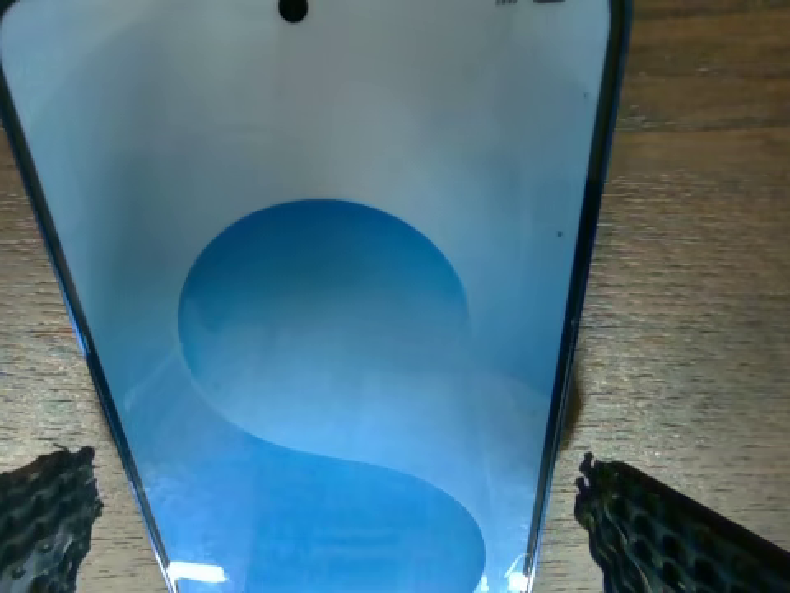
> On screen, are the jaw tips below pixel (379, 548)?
no
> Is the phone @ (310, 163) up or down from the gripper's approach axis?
up
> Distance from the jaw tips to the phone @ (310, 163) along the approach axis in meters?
0.005 meters
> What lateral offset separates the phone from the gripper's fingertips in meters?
left by 0.005 meters
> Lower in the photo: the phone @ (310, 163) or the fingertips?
the fingertips
